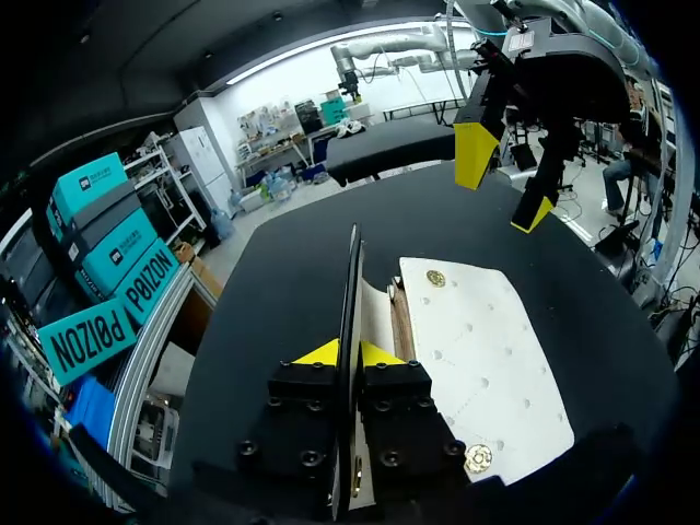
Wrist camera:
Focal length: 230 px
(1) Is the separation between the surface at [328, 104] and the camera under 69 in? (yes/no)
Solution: No.
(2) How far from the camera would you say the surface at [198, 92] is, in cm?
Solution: 291.8 cm.
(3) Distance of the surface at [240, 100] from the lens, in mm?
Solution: 3601 mm.
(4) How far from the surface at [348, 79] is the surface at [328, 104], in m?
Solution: 3.276 m.
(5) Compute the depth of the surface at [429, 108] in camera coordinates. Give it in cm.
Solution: 382.6 cm.
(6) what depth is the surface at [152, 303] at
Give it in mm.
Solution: 588 mm.
